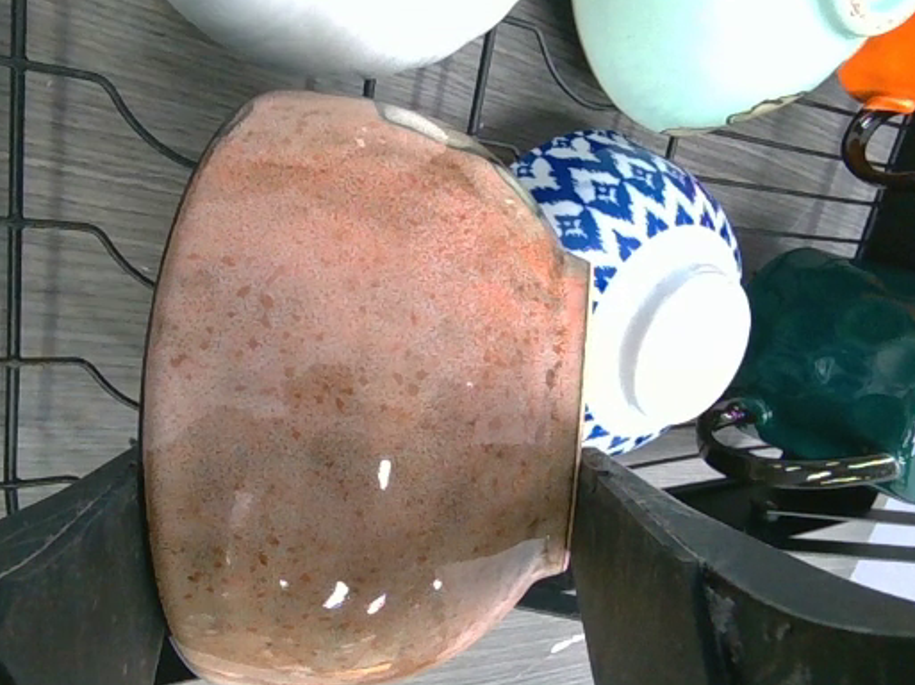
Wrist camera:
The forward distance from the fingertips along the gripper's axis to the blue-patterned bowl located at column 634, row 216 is 97 millimeters.
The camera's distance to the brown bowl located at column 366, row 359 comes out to 113 millimeters.
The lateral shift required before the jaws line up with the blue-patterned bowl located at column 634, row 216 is 74 millimeters to the right.
